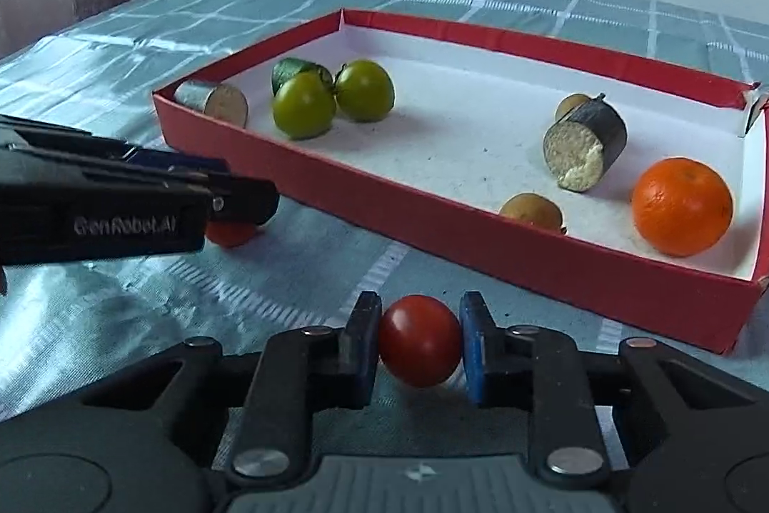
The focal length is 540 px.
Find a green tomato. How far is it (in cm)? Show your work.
Location: (303, 109)
Edge pixels: (284, 83), (321, 134)
Span in the image = √((321 − 284)² + (134 − 83)²) = 63 px
Actual span ≈ 3.5 cm
Distance = focal length × actual span / span in the image = 540 × 3.5 / 63 = 30.0 cm
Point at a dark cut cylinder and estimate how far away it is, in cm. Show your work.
Location: (585, 141)
Edge pixels: (561, 117), (606, 171)
Span in the image = √((606 − 561)² + (171 − 117)²) = 70 px
Actual span ≈ 3.3 cm
Distance = focal length × actual span / span in the image = 540 × 3.3 / 70 = 25.5 cm
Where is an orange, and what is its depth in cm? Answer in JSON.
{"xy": [680, 202], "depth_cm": 19.5}
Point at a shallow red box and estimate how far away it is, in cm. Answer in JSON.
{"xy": [434, 157], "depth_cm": 27.8}
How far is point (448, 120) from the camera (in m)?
0.31
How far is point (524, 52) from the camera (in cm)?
34.9
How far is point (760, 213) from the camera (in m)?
0.20
